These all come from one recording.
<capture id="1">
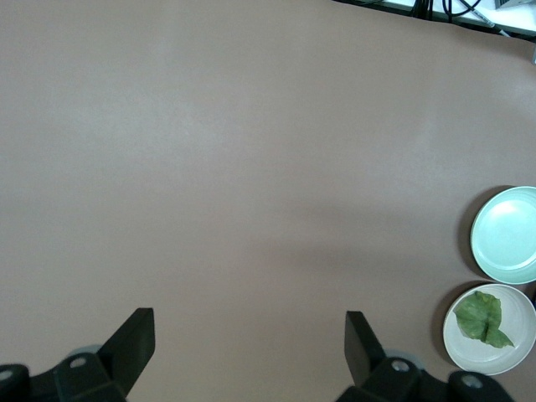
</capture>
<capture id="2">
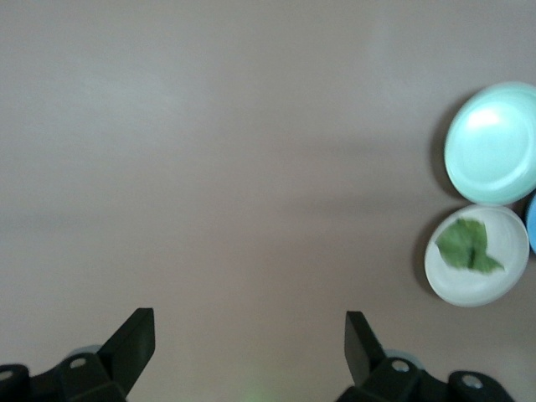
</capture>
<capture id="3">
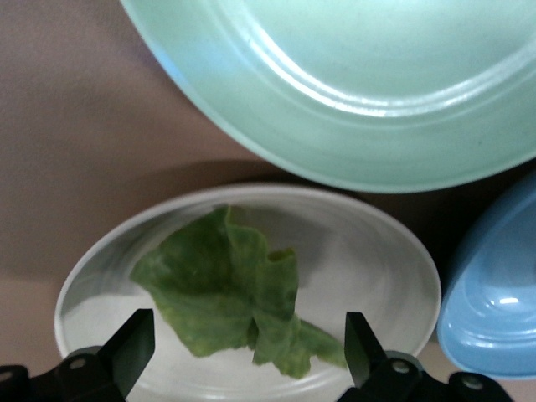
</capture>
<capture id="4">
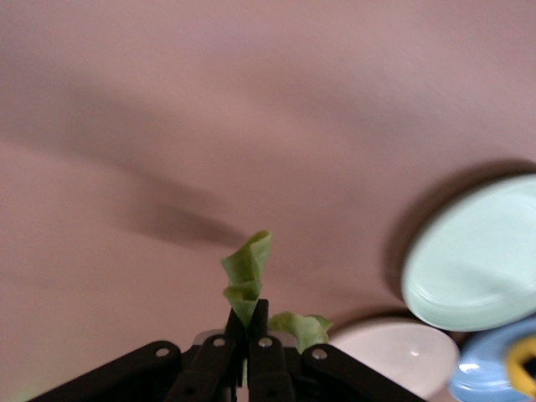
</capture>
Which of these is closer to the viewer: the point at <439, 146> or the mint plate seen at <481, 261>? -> The point at <439, 146>
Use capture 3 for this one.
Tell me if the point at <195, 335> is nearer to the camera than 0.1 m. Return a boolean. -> False
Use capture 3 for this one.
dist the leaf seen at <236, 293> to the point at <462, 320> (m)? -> 0.146 m
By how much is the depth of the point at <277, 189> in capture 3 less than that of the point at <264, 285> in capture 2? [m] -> 0.484 m
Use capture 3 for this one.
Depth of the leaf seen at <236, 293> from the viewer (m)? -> 0.159 m
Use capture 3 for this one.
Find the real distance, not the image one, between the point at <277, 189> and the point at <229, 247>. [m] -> 0.040 m
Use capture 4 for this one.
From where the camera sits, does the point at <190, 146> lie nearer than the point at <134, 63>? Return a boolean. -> False
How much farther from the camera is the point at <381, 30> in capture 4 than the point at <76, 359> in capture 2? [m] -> 0.125 m
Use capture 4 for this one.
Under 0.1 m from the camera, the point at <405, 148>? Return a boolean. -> False
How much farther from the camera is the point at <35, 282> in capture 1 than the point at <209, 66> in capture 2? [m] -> 0.121 m
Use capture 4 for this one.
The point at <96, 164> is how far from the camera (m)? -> 0.260 m
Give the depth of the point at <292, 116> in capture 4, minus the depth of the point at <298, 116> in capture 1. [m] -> -0.366 m
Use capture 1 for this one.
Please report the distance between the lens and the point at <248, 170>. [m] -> 0.628 m
